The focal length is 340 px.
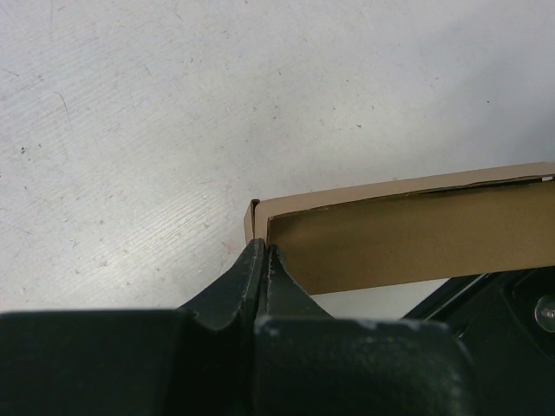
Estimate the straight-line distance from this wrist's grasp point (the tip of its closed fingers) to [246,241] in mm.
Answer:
111

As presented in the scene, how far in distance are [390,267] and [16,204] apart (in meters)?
0.26

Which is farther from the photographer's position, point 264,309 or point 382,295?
point 382,295

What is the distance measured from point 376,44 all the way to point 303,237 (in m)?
0.21

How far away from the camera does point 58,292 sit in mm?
243

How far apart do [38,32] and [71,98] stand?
0.06 metres

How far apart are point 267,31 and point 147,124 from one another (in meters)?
0.13

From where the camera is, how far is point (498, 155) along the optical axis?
0.972 ft

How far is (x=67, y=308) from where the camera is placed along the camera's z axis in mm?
243

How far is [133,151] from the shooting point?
10.24 inches

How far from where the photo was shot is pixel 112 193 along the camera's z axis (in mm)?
255

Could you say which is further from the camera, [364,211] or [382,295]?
[382,295]

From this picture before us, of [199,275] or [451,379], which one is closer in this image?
[451,379]

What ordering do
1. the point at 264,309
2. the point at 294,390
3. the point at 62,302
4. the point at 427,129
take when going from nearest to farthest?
the point at 294,390
the point at 264,309
the point at 62,302
the point at 427,129

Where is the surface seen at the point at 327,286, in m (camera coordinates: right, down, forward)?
(0.026, 0.038, 0.175)

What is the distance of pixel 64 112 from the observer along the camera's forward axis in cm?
25.7

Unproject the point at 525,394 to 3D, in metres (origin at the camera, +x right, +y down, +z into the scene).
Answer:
(0.204, 0.149, 0.276)

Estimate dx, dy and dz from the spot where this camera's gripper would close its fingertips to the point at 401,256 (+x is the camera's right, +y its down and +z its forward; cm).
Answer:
(7.1, 0.6, 2.8)

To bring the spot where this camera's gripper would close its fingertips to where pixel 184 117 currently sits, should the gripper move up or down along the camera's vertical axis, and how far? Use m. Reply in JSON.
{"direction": "up", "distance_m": 0.091}

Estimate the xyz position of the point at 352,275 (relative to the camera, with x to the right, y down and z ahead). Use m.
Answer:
(0.039, 0.032, 0.175)

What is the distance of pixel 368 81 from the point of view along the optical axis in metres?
0.29

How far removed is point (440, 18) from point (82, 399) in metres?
0.37

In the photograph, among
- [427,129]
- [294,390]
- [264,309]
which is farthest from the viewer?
[427,129]

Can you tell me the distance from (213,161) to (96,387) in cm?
24.6

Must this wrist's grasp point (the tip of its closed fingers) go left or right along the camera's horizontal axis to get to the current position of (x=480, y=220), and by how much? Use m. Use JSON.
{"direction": "right", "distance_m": 0.114}

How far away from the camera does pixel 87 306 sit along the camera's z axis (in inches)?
9.61

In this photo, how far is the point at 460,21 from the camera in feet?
1.01
